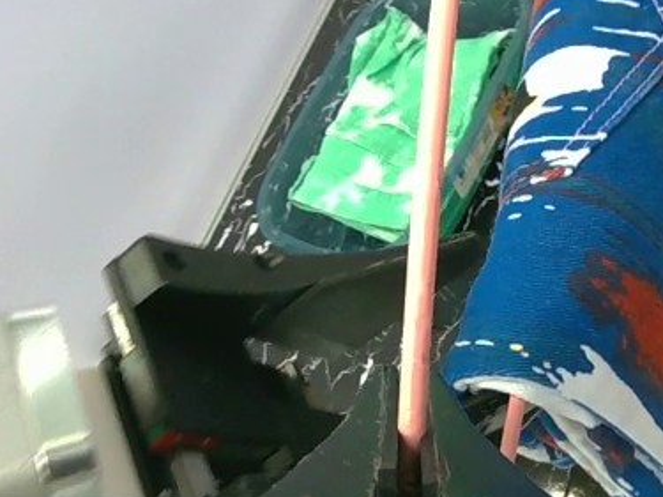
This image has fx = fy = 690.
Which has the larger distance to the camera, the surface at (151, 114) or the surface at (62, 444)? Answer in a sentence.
The surface at (151, 114) is the more distant one.
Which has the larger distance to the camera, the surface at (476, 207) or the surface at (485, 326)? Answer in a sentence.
The surface at (476, 207) is the more distant one.
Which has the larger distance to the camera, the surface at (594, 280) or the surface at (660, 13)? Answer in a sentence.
The surface at (660, 13) is the more distant one.
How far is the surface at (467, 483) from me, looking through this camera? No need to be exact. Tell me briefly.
Around 8 centimeters.
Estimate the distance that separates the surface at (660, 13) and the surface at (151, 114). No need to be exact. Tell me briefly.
About 85 centimeters apart.
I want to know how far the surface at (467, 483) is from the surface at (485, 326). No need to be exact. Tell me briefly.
Somewhere around 11 centimeters.
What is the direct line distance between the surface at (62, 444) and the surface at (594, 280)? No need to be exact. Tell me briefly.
Roughly 14 centimeters in a straight line.
